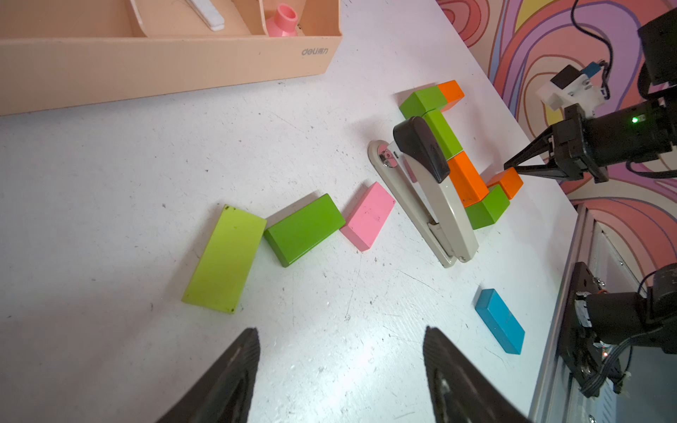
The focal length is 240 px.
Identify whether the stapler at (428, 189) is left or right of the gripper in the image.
right
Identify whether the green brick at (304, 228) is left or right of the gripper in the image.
left
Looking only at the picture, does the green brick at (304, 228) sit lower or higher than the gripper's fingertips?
higher
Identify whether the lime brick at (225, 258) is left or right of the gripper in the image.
left
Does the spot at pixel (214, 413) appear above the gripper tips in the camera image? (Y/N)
N
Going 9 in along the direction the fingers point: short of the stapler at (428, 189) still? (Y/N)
N
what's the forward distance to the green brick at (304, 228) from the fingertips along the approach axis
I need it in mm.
89
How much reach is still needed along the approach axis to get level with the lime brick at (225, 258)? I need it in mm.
55
